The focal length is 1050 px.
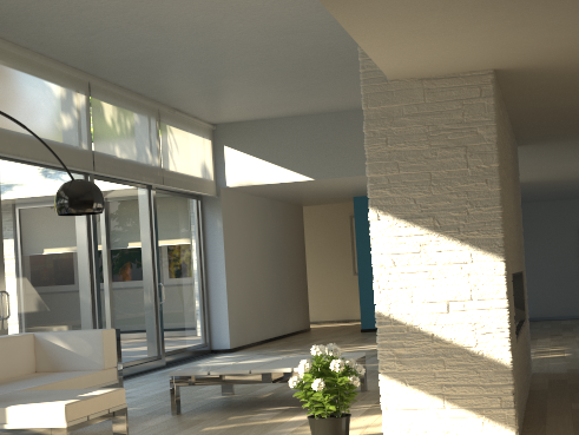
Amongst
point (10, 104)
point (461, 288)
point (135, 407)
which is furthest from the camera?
point (10, 104)

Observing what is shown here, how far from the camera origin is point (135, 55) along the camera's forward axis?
9.58m

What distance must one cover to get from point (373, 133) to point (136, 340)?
6.30 meters

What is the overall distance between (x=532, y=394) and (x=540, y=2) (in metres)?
4.01

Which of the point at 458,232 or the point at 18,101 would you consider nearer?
the point at 458,232

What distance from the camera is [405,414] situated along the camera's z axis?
18.1ft

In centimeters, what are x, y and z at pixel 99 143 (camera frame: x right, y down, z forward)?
(-189, -74, 1037)

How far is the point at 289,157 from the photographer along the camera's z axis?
45.0ft

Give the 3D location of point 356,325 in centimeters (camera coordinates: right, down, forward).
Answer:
(123, 200, 1920)

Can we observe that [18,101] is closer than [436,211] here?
No

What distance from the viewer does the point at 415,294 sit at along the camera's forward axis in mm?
5531

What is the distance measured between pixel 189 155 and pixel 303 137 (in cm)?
161

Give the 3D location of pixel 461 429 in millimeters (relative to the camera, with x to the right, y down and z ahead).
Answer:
(898, 1108, 5441)

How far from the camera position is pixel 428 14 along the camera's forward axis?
4242 mm

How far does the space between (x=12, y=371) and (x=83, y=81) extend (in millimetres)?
3859

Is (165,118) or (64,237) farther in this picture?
(165,118)

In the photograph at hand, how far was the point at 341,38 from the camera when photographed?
9432 mm

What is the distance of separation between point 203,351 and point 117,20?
621cm

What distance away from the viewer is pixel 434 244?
18.1ft

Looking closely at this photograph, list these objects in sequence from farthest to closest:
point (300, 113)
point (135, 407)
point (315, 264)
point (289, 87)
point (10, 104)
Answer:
point (315, 264), point (300, 113), point (289, 87), point (10, 104), point (135, 407)

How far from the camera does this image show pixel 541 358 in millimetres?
10272

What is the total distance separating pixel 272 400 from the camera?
806 cm

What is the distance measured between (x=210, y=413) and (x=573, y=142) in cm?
395
